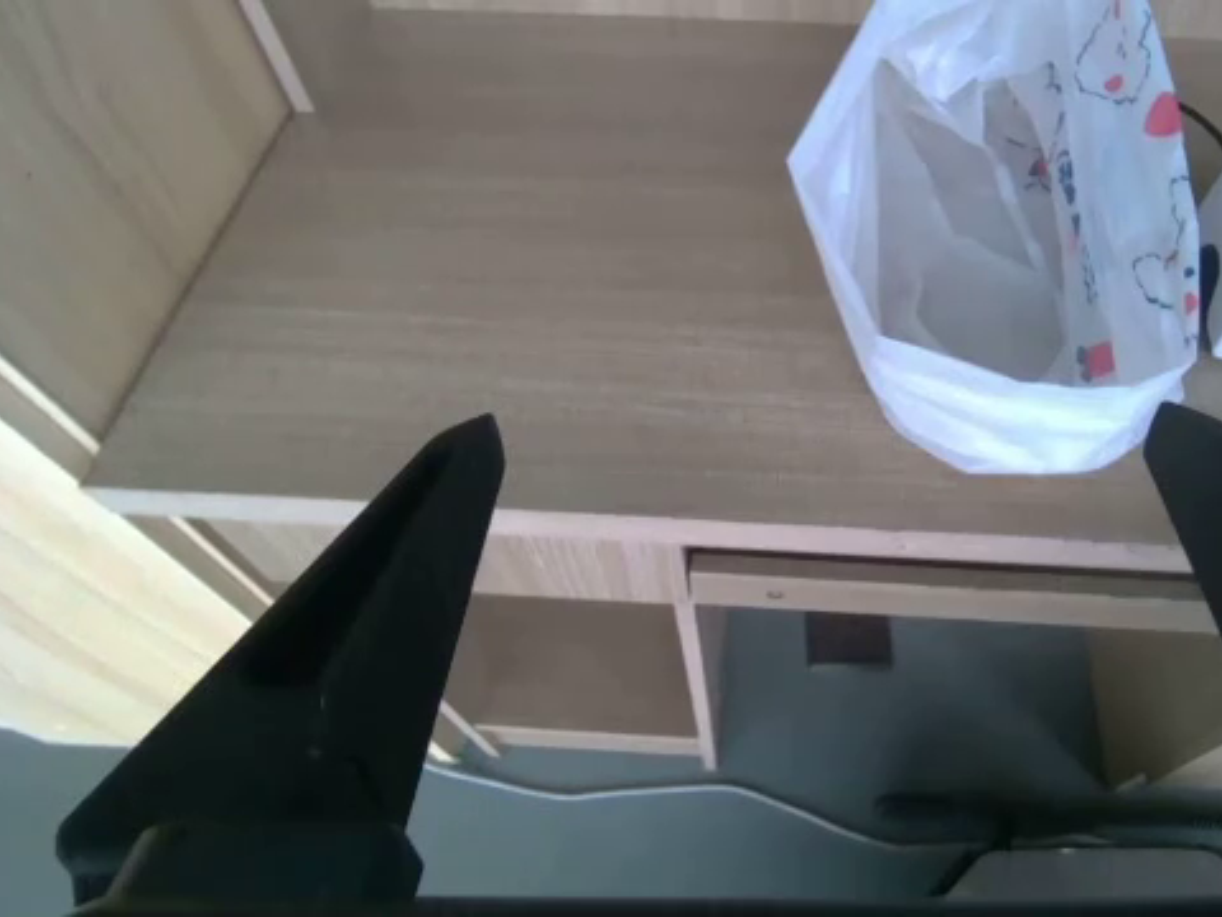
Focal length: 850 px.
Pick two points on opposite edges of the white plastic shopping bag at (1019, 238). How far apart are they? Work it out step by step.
Actual size ≈ 18.3 cm
Edges: (813, 238), (1200, 238)
Size in the image = 1200 − 813 = 387 px
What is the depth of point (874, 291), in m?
0.484
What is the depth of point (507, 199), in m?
0.560
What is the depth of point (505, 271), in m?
0.524
